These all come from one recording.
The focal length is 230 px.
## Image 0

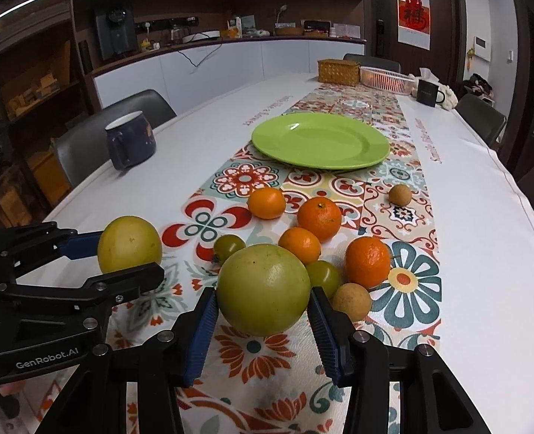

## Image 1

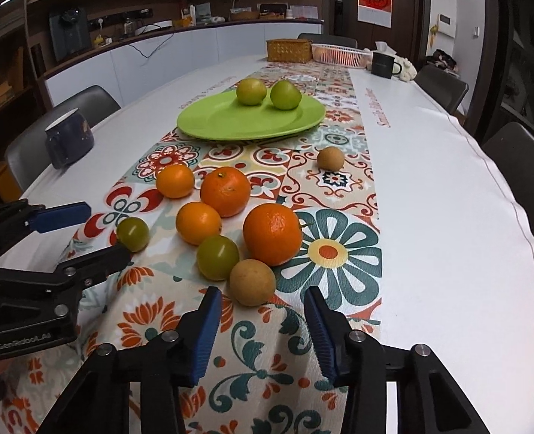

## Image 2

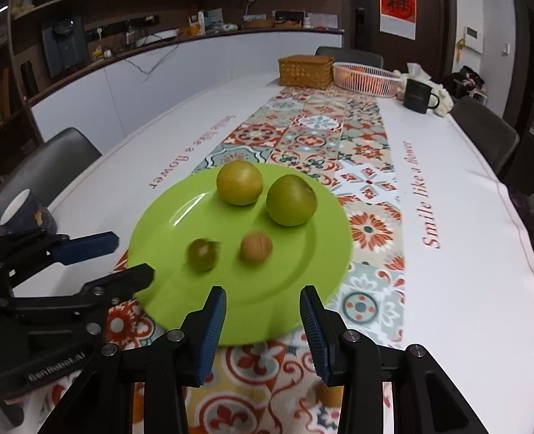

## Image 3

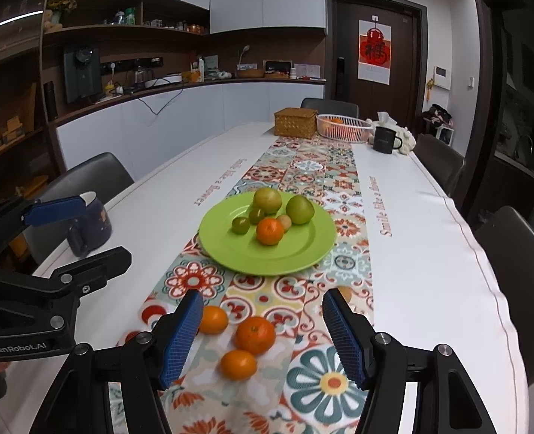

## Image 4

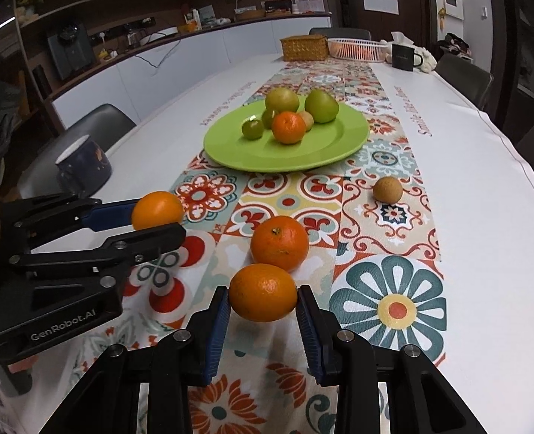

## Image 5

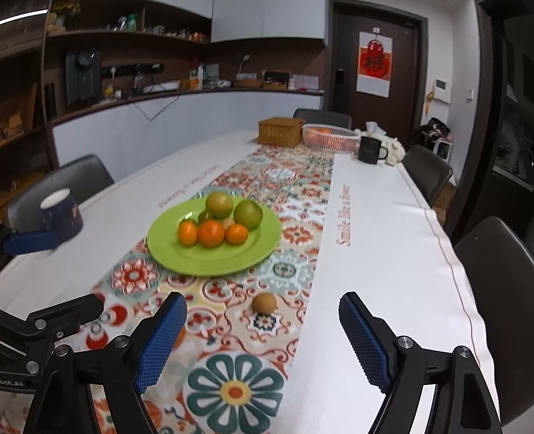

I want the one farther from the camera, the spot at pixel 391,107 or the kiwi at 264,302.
spot at pixel 391,107
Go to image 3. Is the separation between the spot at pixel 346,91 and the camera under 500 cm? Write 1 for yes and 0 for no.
1
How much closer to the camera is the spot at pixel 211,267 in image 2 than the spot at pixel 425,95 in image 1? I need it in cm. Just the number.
37.4
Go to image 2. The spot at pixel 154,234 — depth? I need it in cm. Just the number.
22.3
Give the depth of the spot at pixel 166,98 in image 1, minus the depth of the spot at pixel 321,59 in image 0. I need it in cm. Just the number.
-110.1
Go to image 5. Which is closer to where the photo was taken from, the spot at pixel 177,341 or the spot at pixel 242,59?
spot at pixel 177,341
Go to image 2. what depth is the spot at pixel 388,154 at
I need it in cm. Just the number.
34.8
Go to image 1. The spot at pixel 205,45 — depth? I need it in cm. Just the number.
143.2
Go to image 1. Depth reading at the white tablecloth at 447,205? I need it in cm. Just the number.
20.0
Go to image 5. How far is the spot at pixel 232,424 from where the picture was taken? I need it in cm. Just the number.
14.0
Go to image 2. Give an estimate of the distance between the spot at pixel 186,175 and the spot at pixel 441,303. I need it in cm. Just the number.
35.9
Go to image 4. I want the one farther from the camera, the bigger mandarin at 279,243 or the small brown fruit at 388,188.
small brown fruit
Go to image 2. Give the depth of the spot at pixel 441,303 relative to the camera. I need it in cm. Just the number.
16.2
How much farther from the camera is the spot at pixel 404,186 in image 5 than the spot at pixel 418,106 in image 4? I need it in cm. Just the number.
29.3
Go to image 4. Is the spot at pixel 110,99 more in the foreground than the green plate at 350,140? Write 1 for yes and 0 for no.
0
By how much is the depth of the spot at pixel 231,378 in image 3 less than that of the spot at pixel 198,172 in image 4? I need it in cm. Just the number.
10.3
